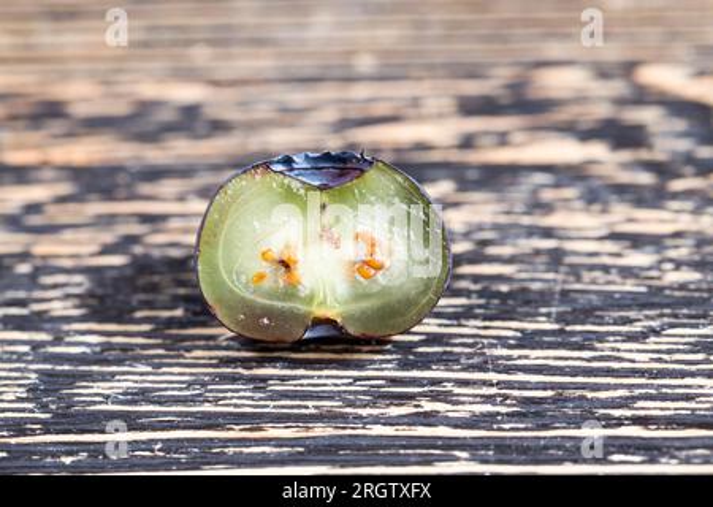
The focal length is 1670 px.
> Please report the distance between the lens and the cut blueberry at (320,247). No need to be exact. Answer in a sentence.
The distance from the camera to the cut blueberry at (320,247) is 4 inches.
